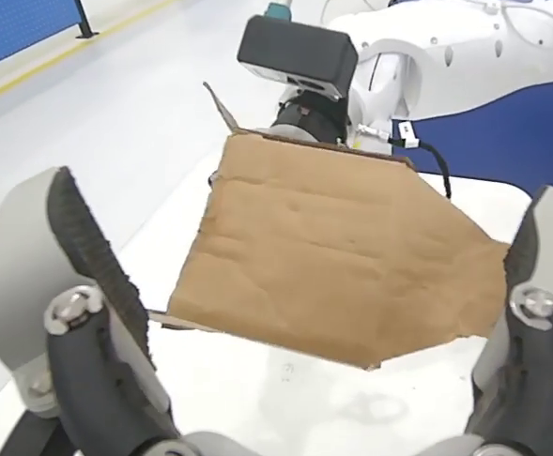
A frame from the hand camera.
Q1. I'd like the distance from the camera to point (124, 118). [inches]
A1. 96.8 inches

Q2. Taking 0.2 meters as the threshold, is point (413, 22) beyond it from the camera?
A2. yes

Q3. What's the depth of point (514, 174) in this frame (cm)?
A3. 127.6 centimeters

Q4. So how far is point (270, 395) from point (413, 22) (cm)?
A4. 40.7 centimeters

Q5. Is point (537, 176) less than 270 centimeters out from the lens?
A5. yes

